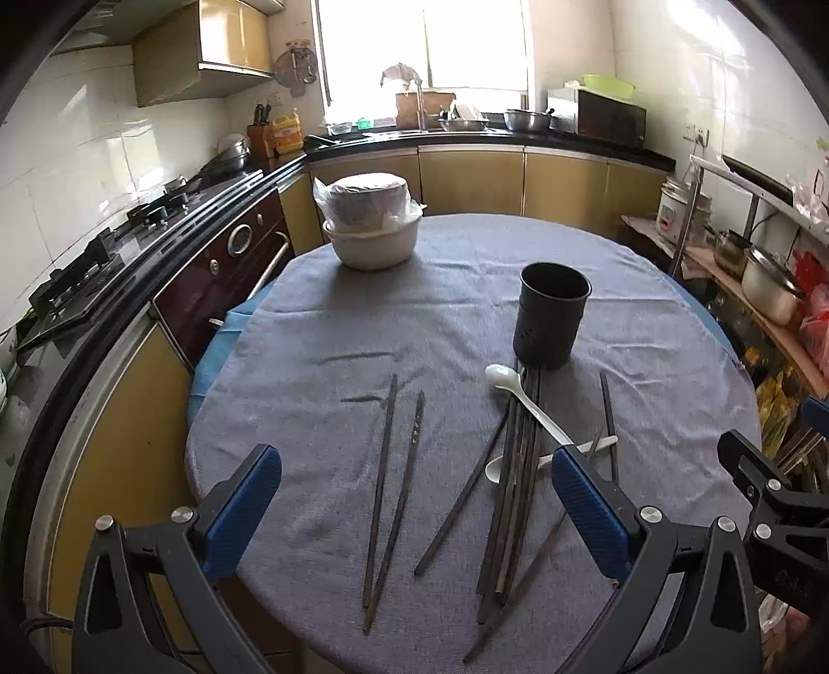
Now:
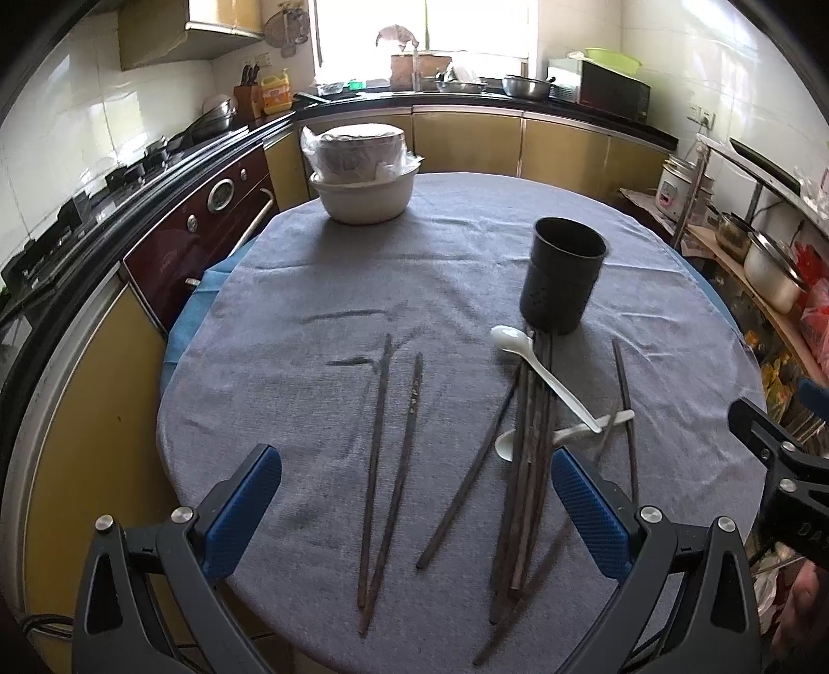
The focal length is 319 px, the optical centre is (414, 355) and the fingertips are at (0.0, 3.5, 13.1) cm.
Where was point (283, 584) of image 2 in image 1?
[299, 587]
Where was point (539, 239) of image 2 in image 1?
[525, 285]
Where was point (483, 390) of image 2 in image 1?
[477, 422]
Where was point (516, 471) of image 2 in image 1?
[503, 491]
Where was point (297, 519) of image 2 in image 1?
[313, 532]
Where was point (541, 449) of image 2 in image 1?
[526, 472]
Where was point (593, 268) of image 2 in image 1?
[577, 308]
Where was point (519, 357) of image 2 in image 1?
[509, 393]
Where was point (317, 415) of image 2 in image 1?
[332, 444]
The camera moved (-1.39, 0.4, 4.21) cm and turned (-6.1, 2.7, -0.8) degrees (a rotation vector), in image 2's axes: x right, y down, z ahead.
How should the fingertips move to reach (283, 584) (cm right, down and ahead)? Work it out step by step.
Match in image 1: (299, 587)
Lens distortion: too large to triangulate
Depth by eye ≈ 17.2 cm
Right of the camera ≈ -9.4 cm
Down from the camera ≈ 16.5 cm
Offset = (right, down, depth) − fingertips = (-9.4, 16.5, 17.2) − (0.0, 3.5, 13.1) = (-9.4, 13.0, 4.1) cm
If I closed now, would that point be between the fingertips? no
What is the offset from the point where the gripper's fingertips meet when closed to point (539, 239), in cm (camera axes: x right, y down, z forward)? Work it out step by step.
Match in image 1: (525, 285)
Lens distortion: too large to triangulate
Depth by eye ≈ 26.2 cm
Right of the camera ≈ 11.4 cm
Down from the camera ≈ -10.7 cm
Offset = (right, down, depth) − fingertips = (11.4, -10.7, 26.2) − (0.0, 3.5, 13.1) = (11.4, -14.2, 13.1) cm
If I closed now, would that point be between the fingertips? no
